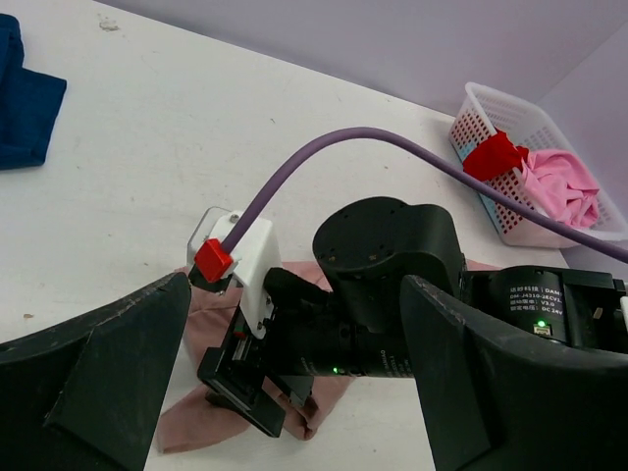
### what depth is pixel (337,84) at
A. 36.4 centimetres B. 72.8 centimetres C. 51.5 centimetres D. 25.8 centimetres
B.

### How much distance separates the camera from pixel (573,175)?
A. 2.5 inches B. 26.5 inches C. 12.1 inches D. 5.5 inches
B.

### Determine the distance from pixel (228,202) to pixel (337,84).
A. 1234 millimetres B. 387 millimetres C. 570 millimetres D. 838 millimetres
B.

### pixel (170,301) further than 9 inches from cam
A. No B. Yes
A.

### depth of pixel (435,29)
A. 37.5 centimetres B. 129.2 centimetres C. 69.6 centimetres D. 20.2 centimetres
C.

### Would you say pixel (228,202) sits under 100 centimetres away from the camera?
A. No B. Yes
B.

